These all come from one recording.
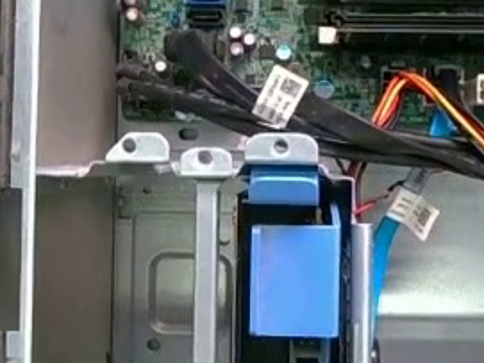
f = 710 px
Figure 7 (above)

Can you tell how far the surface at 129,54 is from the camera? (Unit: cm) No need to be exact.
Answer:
30
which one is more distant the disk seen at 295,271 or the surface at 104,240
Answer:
surface at 104,240
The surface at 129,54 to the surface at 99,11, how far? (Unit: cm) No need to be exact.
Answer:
3
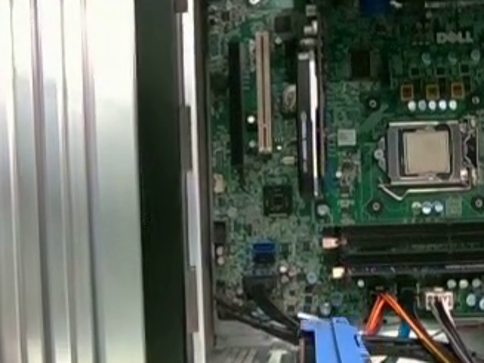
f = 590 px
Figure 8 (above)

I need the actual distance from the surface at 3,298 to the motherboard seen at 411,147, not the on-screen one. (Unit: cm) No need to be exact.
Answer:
33
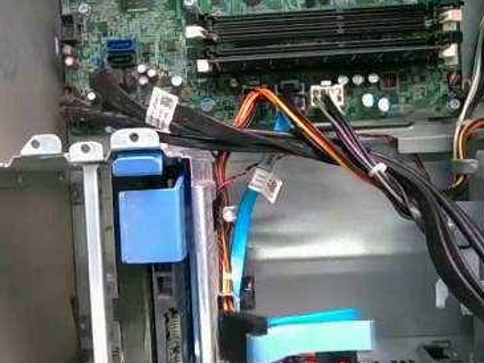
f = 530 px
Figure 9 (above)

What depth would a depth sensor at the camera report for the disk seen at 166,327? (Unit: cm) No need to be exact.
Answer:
19
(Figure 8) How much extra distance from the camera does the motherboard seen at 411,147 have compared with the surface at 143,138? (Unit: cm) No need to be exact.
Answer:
13
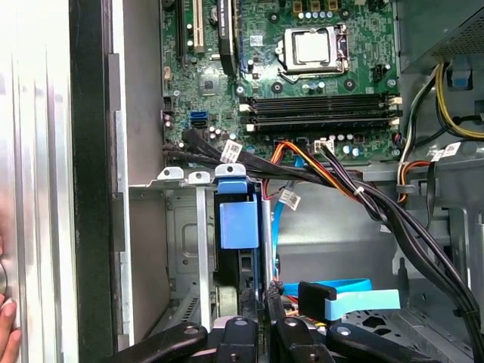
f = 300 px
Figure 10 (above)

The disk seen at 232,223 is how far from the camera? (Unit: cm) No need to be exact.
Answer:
17
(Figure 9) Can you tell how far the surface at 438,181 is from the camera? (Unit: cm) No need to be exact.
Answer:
33
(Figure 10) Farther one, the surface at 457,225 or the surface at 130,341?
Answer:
surface at 457,225
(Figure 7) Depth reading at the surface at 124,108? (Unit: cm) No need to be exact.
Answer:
31
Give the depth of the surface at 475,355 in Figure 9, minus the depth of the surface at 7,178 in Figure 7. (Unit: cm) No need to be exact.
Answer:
16
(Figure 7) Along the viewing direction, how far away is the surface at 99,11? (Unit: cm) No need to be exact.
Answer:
28
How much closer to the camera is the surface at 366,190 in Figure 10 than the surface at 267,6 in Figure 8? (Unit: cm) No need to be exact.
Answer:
19
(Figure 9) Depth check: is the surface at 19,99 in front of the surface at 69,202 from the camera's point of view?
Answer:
yes
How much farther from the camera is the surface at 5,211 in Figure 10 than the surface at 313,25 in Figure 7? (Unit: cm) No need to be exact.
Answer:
5
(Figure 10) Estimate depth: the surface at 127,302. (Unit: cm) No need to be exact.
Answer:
16
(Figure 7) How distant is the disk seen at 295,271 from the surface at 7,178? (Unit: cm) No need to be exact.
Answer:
7
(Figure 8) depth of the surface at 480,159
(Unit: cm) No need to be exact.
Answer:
41
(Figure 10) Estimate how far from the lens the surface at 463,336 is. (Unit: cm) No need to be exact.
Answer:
23
